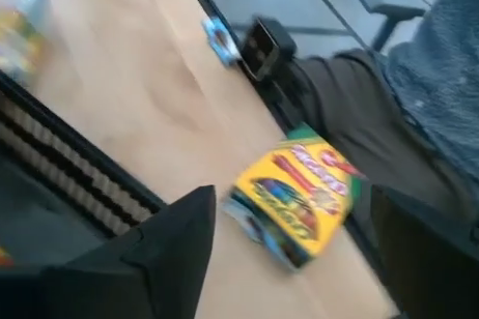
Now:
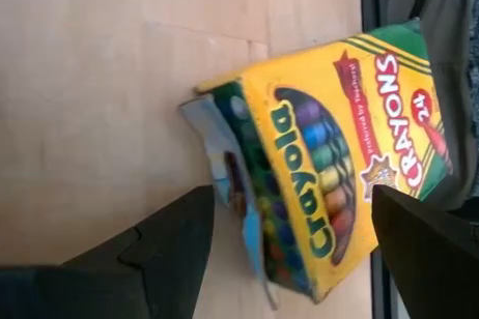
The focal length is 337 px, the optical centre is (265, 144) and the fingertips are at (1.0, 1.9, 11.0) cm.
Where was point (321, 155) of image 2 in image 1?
[284, 198]
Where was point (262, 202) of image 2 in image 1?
[269, 228]
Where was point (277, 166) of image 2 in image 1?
[266, 209]
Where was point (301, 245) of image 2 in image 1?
[293, 237]
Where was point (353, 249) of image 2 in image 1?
[322, 231]
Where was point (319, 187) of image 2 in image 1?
[291, 211]
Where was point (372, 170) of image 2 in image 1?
[314, 195]
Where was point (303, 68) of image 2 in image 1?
[258, 169]
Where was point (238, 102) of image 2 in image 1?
[239, 193]
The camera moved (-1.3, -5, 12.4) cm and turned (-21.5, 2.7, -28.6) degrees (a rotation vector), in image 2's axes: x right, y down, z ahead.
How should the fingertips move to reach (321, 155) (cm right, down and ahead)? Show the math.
Match in image 1: (284, 198)
Lens distortion: small
Corrected for the turn = (284, 198) rotated by (21.5, -2.7, 28.6) degrees = (272, 74)
Parallax in y = 74 - 155 = -81 px
Pixels from centre = 74 - 144 = -70 px
Depth = (focal length × move down - pixels from centre × move ahead) / parallax = (337 × (-5) - (-70) × 12.4) / (-81) = (-1685 - (-868)) / (-81) = -817 / (-81) = 10.1 cm
Right of the camera = (x - centre x) × depth / focal length = (321 - 265) × 10.1 / 337 = 1.7 cm
Down from the camera = (y - centre y) × depth / focal length = (155 - 144) × 10.1 / 337 = 0.3 cm
Offset = (right, down, depth) - fingertips = (1.7, 0.3, 10.1) - (1.0, 1.9, 11.0) = (0.7, -1.6, -0.9) cm
Between the fingers? maybe
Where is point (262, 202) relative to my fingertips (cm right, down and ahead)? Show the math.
Match in image 1: (269, 228)
Lens distortion: small
Corrected for the turn = (269, 228) rotated by (21.5, -2.7, 28.6) degrees = (245, 93)
Parallax in y = 93 - 202 = -109 px
Pixels from centre = 93 - 144 = -51 px
Depth = (focal length × move down - pixels from centre × move ahead) / parallax = (337 × (-5) - (-51) × 12.4) / (-109) = (-1685 - (-632.4)) / (-109) = -1052.6 / (-109) = 9.7 cm
Right of the camera = (x - centre x) × depth / focal length = (262 - 265) × 9.7 / 337 = -0.1 cm
Down from the camera = (y - centre y) × depth / focal length = (202 - 144) × 9.7 / 337 = 1.7 cm
Offset = (right, down, depth) - fingertips = (-0.1, 1.7, 9.7) - (1.0, 1.9, 11.0) = (-1.1, -0.2, -1.3) cm
Between the fingers? yes
